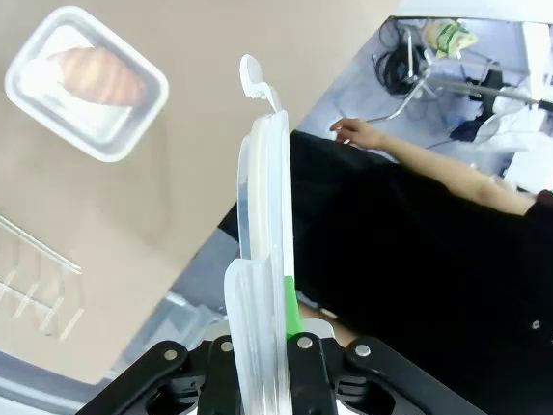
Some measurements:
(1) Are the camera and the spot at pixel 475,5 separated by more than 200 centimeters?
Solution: No
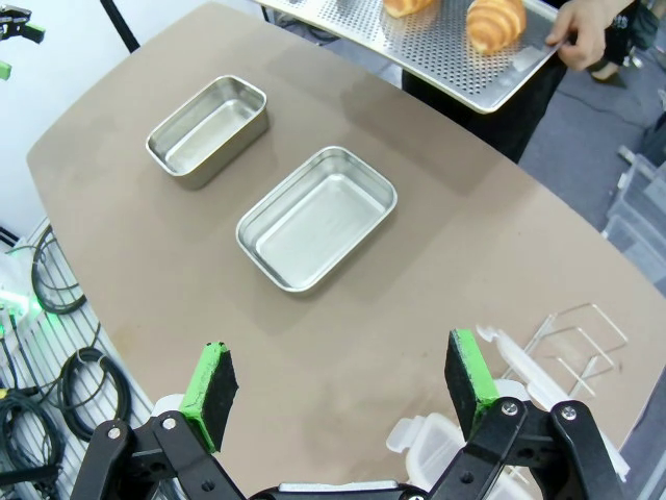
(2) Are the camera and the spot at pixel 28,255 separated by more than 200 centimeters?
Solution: No
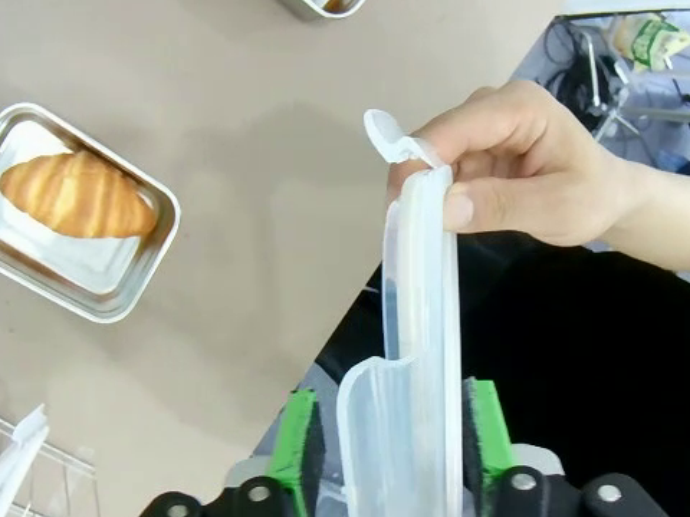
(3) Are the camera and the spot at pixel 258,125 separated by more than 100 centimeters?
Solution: No
